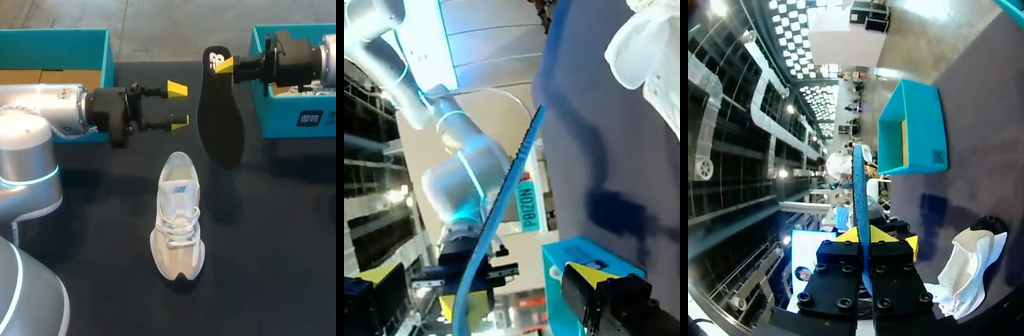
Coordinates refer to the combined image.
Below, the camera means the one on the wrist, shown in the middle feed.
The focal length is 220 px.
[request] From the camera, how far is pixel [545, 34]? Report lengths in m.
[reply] Roughly 2.266 meters from the viewpoint.
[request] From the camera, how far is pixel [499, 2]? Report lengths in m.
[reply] Roughly 2.165 meters from the viewpoint.
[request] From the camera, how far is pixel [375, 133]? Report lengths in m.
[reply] Roughly 6.524 meters from the viewpoint.
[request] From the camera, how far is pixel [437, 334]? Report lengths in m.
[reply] Roughly 5.791 meters from the viewpoint.
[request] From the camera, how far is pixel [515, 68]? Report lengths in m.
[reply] Roughly 2.106 meters from the viewpoint.
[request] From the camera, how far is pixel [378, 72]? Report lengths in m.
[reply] Roughly 0.421 meters from the viewpoint.
